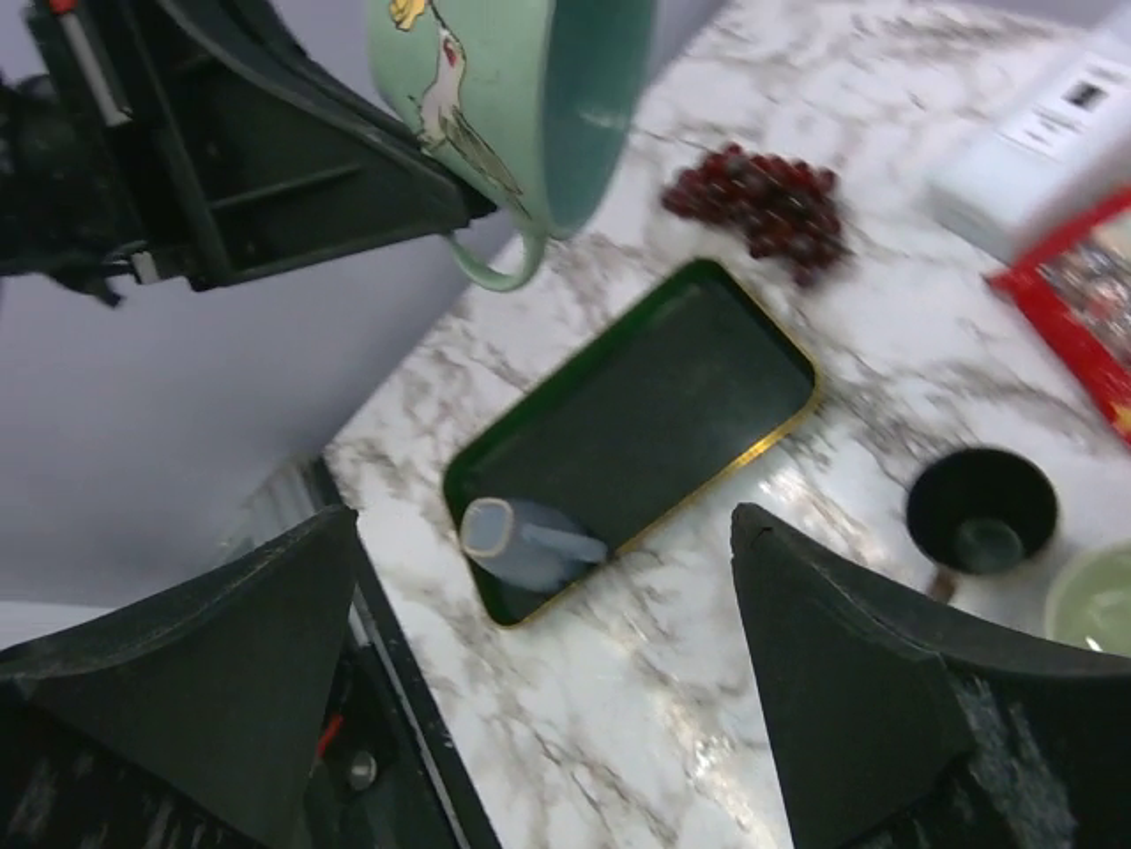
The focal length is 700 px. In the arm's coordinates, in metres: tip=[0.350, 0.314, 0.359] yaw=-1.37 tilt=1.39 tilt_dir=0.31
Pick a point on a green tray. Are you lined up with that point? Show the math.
Green tray: at (697, 381)
Spot straight below the gripper: (857, 692)
Gap right in the image ~ -0.076 m
Gap up in the image ~ 0.238 m
Image right, in the arm's axes = (cos(yaw), sin(yaw)) = (cos(-1.37), sin(-1.37)) = (0.199, -0.980)
Image up, in the arm's axes = (-sin(yaw), cos(yaw)) = (0.980, 0.199)
Move = gap right * image right + gap up * image up = -0.076 * (0.199, -0.980) + 0.238 * (0.980, 0.199) = (0.218, 0.122) m
New position = tip + move = (0.350, 0.314) + (0.218, 0.122) = (0.568, 0.436) m
Length of the move = sqrt(0.218**2 + 0.122**2) = 0.250 m
Lined up (within 0.02 m)? 0.250 >= 0.02, so no
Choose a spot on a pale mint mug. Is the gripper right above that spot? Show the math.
Pale mint mug: at (516, 92)
Spot straight below the gripper: (857, 692)
Gap right in the image ~ 0.017 m (measured parallel to the ground, though from here the point appears left of the landing spot)
Gap up in the image ~ 0.082 m
Image right, in the arm's axes = (cos(yaw), sin(yaw)) = (cos(-1.37), sin(-1.37)) = (0.199, -0.980)
Image up, in the arm's axes = (-sin(yaw), cos(yaw)) = (0.980, 0.199)
Move = gap right * image right + gap up * image up = 0.017 * (0.199, -0.980) + 0.082 * (0.980, 0.199) = (0.084, 0.000) m
New position = tip + move = (0.350, 0.314) + (0.084, 0.000) = (0.434, 0.314) m
Length of the move = sqrt(0.084**2 + 0.000**2) = 0.084 m
Lined up (within 0.02 m)? 0.084 >= 0.02, so no
